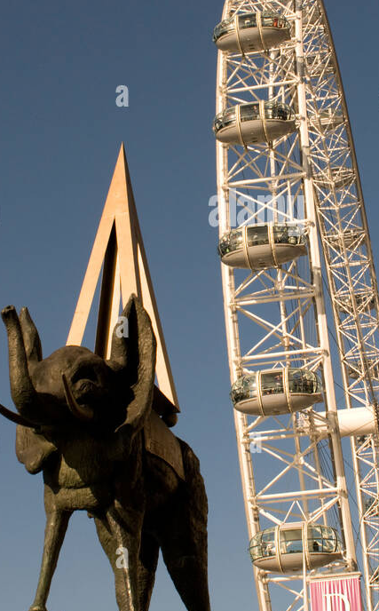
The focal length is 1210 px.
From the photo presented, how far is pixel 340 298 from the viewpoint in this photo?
45784 mm

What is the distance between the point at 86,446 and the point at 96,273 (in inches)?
83.9

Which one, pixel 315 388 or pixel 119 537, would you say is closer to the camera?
pixel 119 537

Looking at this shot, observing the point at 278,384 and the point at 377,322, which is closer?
the point at 278,384

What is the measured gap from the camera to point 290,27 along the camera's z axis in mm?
39987

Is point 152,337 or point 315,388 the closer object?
point 152,337

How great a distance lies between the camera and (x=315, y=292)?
3727cm

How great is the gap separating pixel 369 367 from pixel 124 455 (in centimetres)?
3773

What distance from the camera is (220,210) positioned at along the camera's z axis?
3922 cm

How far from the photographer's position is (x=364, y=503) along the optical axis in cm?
4659

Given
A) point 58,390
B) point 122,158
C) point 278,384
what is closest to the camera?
point 58,390

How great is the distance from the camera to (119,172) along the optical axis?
426 inches

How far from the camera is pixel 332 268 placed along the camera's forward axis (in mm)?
45131

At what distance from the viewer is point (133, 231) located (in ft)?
34.7

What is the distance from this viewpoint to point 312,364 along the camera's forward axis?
36802 mm

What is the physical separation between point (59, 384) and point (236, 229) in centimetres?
2828

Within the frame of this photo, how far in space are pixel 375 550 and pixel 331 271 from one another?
415 inches

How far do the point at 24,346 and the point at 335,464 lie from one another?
29.9m

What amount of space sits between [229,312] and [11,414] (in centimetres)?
3054

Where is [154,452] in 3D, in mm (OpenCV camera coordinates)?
(-264, 1128, 9421)

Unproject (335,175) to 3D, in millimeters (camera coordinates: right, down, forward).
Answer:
(5271, -4683, 43396)

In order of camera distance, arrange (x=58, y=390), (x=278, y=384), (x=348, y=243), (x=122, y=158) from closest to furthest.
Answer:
(x=58, y=390) → (x=122, y=158) → (x=278, y=384) → (x=348, y=243)

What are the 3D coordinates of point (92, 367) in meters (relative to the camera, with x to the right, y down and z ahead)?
(-0.70, 0.44, 8.84)
